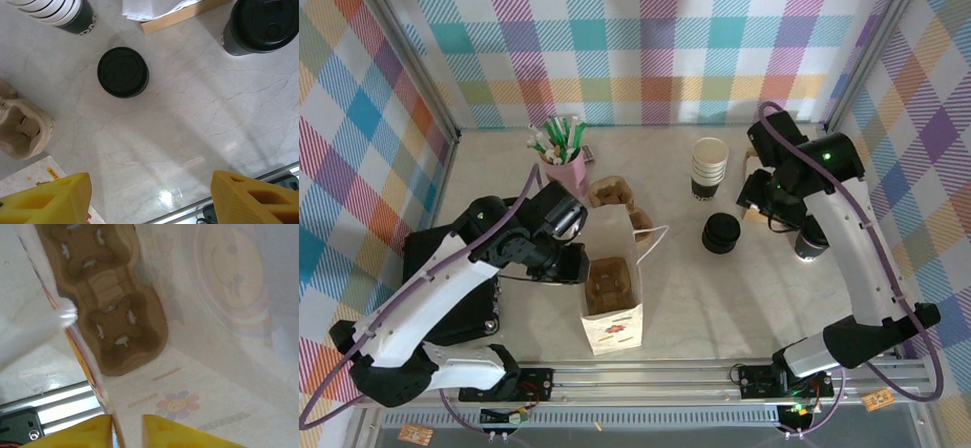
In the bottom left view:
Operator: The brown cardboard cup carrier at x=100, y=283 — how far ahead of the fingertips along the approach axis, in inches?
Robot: 8.4 inches ahead.
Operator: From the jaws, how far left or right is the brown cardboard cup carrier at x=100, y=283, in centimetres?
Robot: 2.8 centimetres to the left to line up with the brown cardboard cup carrier at x=100, y=283.
